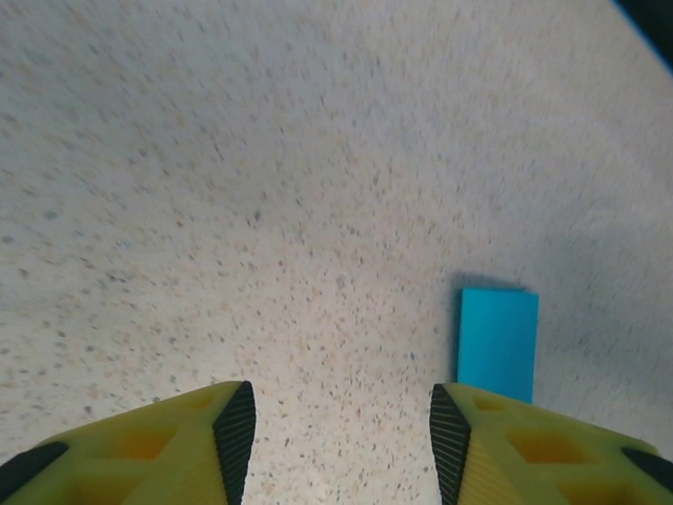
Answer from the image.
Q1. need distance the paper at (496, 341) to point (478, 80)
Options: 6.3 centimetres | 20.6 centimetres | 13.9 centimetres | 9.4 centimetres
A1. 20.6 centimetres

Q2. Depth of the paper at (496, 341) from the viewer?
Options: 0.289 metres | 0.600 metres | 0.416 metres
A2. 0.289 metres

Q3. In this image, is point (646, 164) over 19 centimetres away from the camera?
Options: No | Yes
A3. Yes

